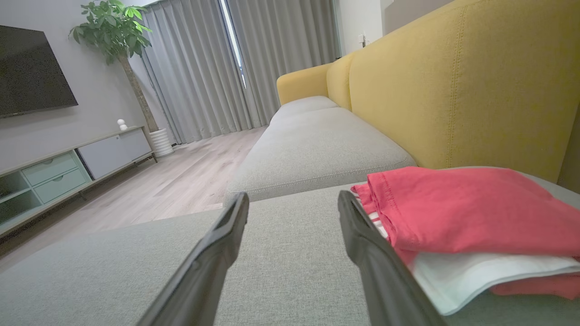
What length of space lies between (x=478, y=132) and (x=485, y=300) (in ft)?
1.426

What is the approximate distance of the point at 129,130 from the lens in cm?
251.3

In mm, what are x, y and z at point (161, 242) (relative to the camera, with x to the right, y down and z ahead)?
(-218, 103, 373)

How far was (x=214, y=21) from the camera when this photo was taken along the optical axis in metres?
3.155

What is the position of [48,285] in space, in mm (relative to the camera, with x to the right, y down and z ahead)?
(-380, 164, 327)

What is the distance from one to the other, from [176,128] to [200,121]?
0.453 metres

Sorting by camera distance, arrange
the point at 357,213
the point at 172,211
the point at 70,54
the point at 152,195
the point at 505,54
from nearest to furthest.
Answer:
the point at 357,213 < the point at 505,54 < the point at 172,211 < the point at 152,195 < the point at 70,54

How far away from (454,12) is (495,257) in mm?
522

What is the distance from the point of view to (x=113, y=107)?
2.706m

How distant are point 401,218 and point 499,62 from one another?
17.65 inches

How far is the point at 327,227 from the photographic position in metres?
0.306

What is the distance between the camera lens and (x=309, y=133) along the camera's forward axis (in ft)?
2.874

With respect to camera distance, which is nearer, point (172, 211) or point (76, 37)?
point (172, 211)

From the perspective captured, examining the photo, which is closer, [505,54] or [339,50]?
[505,54]

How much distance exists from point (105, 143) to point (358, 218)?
9.263 ft

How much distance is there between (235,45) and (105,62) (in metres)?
1.692

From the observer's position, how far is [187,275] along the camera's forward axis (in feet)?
0.223

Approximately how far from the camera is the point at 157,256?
1.081 feet

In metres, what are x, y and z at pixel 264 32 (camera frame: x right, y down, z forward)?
(-0.377, -2.139, 3.175)

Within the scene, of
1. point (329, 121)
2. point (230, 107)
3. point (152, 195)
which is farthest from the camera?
point (230, 107)

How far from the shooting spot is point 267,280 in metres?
0.243

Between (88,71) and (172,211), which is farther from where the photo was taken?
(88,71)

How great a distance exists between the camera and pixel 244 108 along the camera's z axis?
3620 mm
